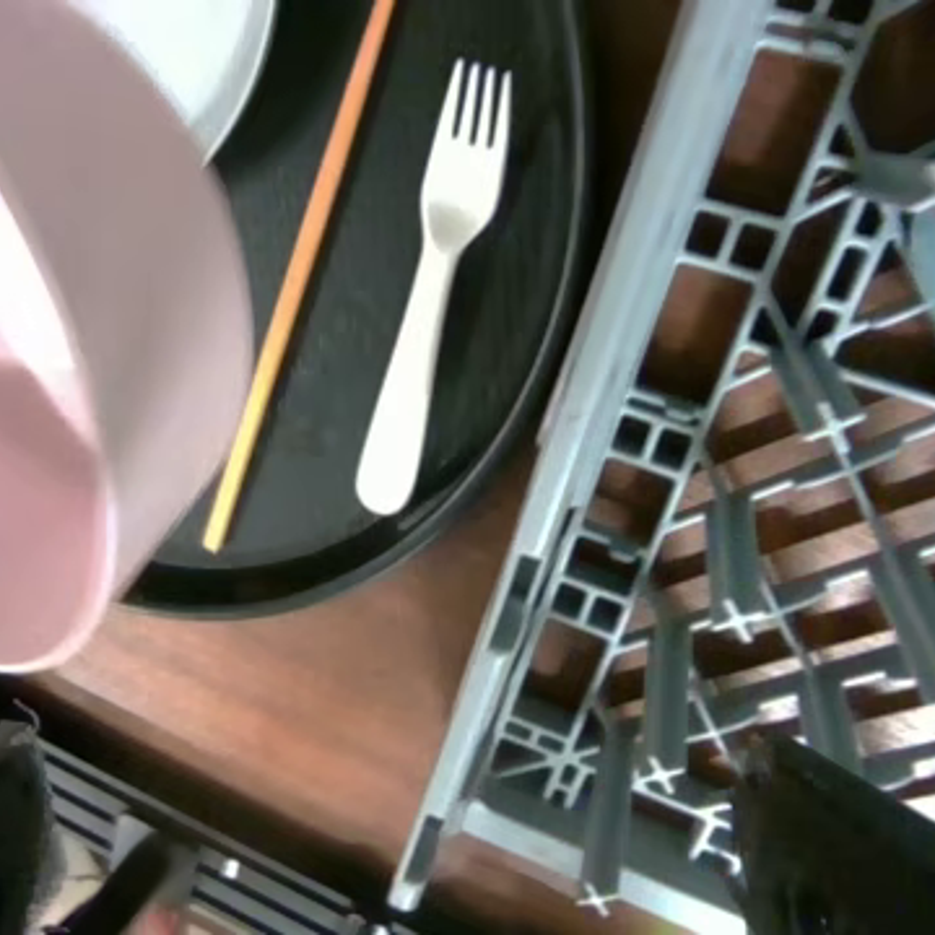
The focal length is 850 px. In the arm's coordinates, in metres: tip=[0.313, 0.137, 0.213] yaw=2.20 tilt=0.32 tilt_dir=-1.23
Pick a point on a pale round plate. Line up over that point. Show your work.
Pale round plate: at (198, 40)
Spot straight below the gripper: (543, 453)
Gap right in the image ≈ -0.141 m
Gap up in the image ≈ 0.107 m
Image right, in the arm's axes = (cos(yaw), sin(yaw)) = (cos(2.20), sin(2.20)) = (-0.589, 0.808)
Image up, in the arm's axes = (-sin(yaw), cos(yaw)) = (-0.808, -0.589)
Move = gap right * image right + gap up * image up = -0.141 * (-0.589, 0.808) + 0.107 * (-0.808, -0.589) = (-0.003, -0.177) m
New position = tip + move = (0.313, 0.137) + (-0.003, -0.177) = (0.310, -0.040) m
Length of the move = sqrt((-0.003)^2 + (-0.177)^2) = 0.177 m
Lined up before the move (within 0.02 m)? 0.177 >= 0.02, so no
